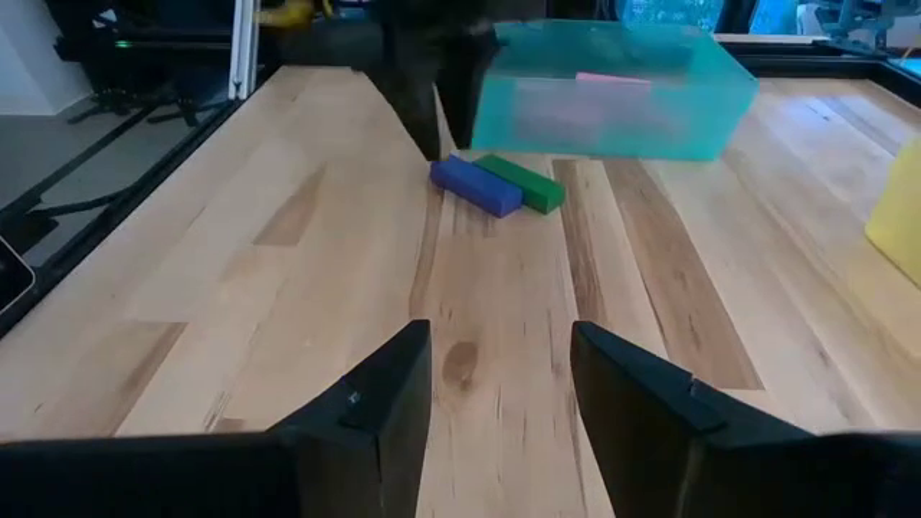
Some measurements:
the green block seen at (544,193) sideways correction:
right: 43 mm
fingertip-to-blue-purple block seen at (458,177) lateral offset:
left: 19 mm
